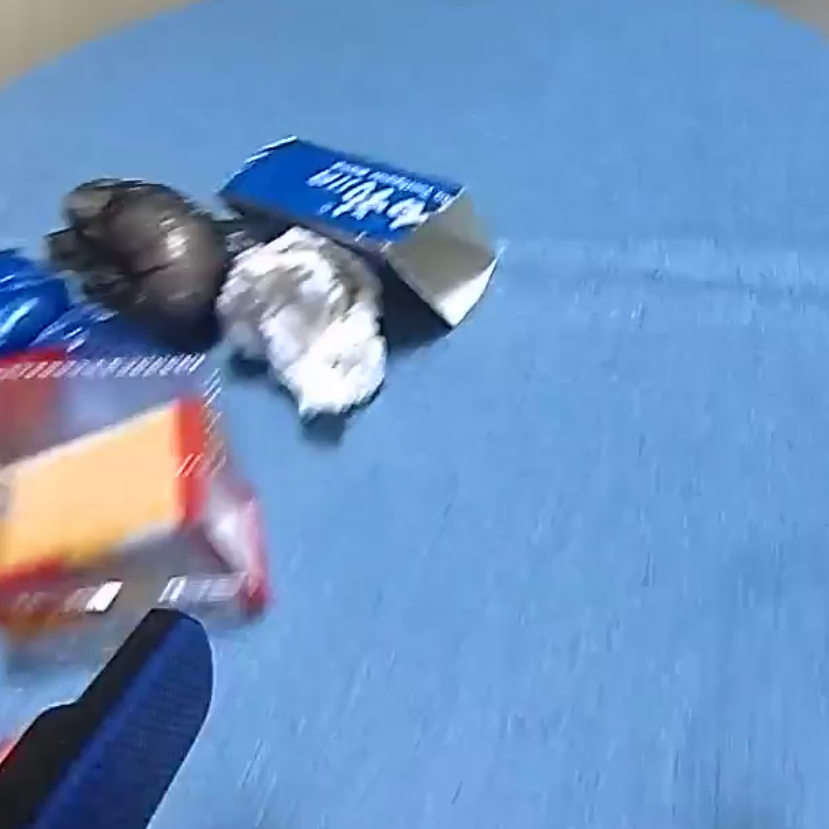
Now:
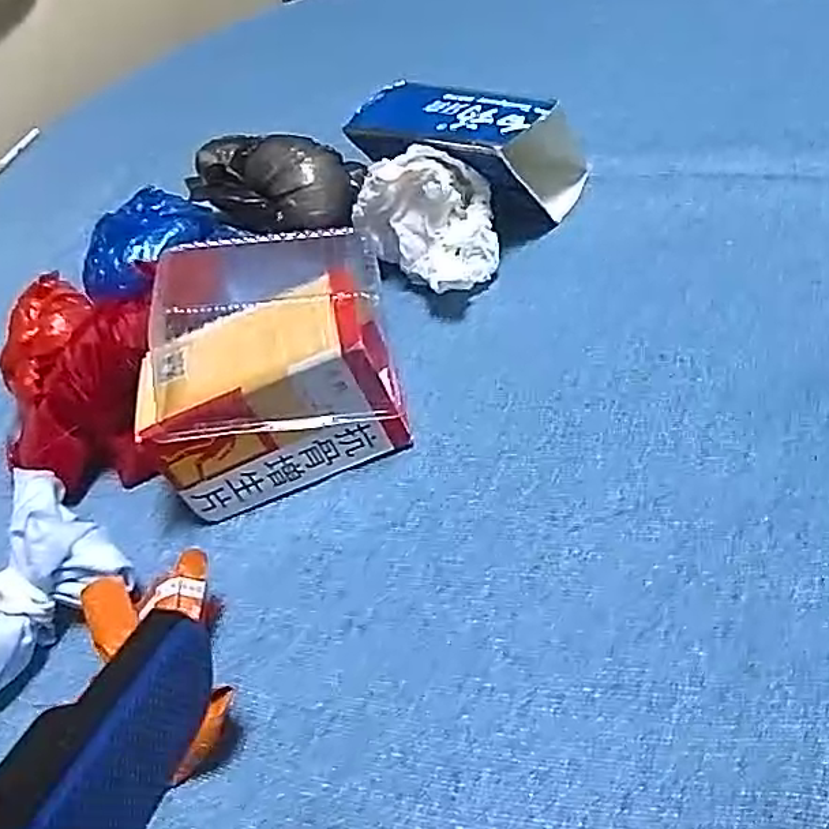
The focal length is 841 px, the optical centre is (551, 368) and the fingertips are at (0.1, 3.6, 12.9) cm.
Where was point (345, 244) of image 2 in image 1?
[197, 376]
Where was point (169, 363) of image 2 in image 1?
[1, 495]
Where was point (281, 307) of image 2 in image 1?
[126, 439]
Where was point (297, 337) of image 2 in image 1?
[136, 495]
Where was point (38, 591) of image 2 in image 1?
out of view
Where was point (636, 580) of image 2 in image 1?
[521, 819]
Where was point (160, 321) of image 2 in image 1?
out of view
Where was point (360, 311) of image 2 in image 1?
[208, 470]
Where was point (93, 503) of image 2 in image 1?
out of view
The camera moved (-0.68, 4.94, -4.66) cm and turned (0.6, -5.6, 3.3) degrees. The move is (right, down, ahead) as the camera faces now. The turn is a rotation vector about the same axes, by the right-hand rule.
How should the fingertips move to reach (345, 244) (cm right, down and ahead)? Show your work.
Match in image 1: (197, 376)
Lens distortion: noticeable, but triangulation still works here
With the camera's turn undone = (197, 376) rotated by (-0.6, 5.6, -3.3) degrees = (291, 402)
Parallax in y = 402 - 244 = 158 px
Pixels from centre = 402 - 368 = 34 px
Depth = (focal length * move down - pixels from centre * move ahead) / parallax = (841 * 4.94 - 34 * (-4.66)) / 158 = (4154.54 - (-158.44)) / 158 = 4312.98 / 158 = 27.3 cm
Right of the camera ≈ -6.9 cm
Down from the camera ≈ -4.1 cm
Offset = (right, down, depth) - fingertips = (-6.9, -4.1, 27.3) - (0.1, 3.6, 12.9) = (-7.0, -7.7, 14.4) cm
Would the fingertips close on that exact spot? no
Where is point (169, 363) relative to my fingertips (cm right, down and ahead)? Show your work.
Match in image 1: (1, 495)
Lens distortion: too large to triangulate
Depth by eye ≈ 26.2 cm
Right of the camera ≈ -12.8 cm
Down from the camera ≈ -0.2 cm
Offset = (right, down, depth) - fingertips = (-12.8, -0.2, 26.2) - (0.1, 3.6, 12.9) = (-12.9, -3.8, 13.3) cm
Would the fingertips close on that exact spot? no
